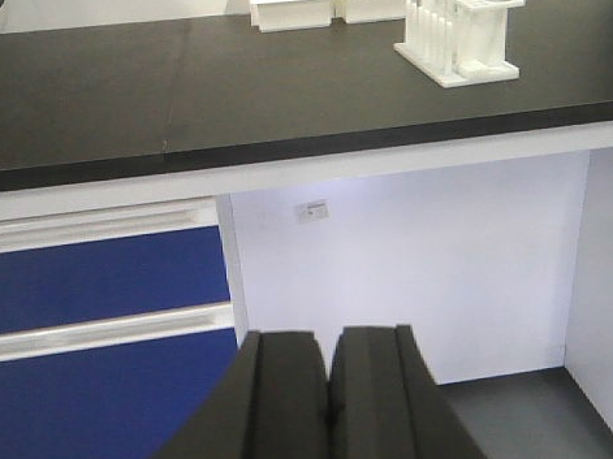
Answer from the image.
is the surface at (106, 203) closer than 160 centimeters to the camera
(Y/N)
Y
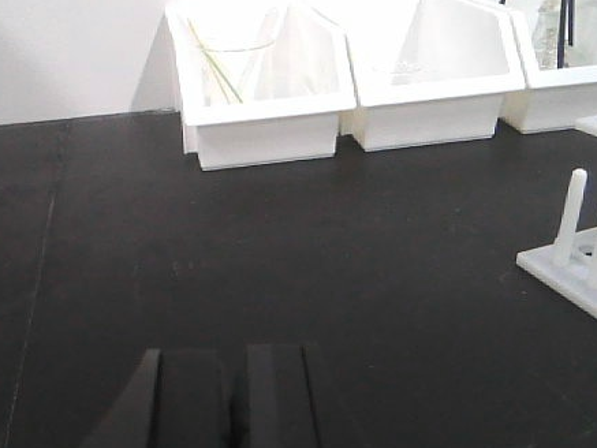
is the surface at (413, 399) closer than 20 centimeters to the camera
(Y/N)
N
